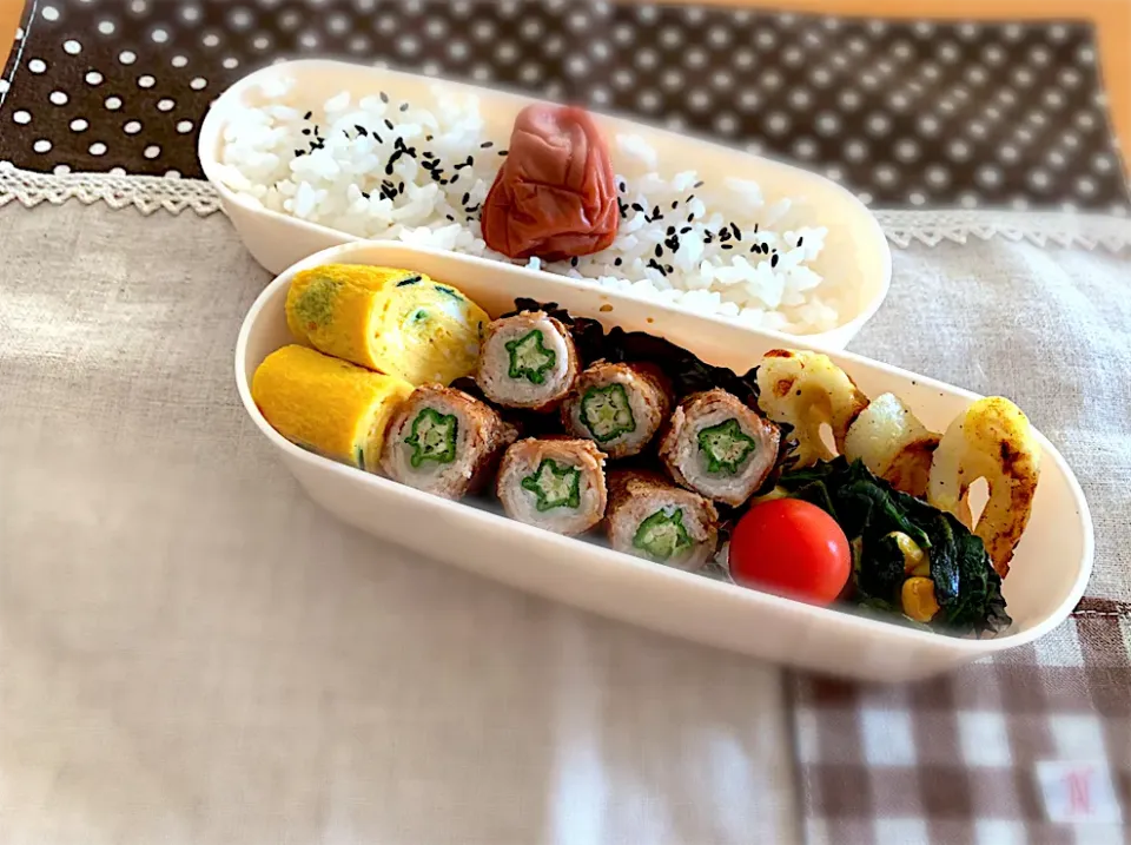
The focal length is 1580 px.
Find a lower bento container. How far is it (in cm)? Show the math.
Pixel: (660, 585)
Edges: (236, 373), (1066, 614)
Apparent size = √((1066 − 236)² + (614 − 373)²) = 864 px
Real size ≈ 19.0 cm
Distance = focal length × real size ÷ apparent size = 1580 × 19.0 ÷ 864 = 34.7 cm
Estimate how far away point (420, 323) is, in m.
0.362
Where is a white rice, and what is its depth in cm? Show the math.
Pixel: (451, 226)
Edges: (225, 132), (838, 292)
Apparent size = √((838 − 225)² + (292 − 132)²) = 634 px
Real size ≈ 17.1 cm
Distance = focal length × real size ÷ apparent size = 1580 × 17.1 ÷ 634 = 42.6 cm
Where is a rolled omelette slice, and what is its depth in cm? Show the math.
Pixel: (388, 321)
Edges: (286, 295), (477, 344)
Apparent size = √((477 − 286)² + (344 − 295)²) = 197 px
Real size ≈ 4.5 cm
Distance = focal length × real size ÷ apparent size = 1580 × 4.5 ÷ 197 = 36.1 cm
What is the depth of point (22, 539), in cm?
37.9
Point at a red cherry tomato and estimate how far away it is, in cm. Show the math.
Pixel: (791, 552)
Edges: (733, 533), (850, 570)
Apparent size = √((850 − 733)² + (570 − 533)²) = 123 px
Real size ≈ 2.5 cm
Distance = focal length × real size ÷ apparent size = 1580 × 2.5 ÷ 123 = 32.1 cm
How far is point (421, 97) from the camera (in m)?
0.448
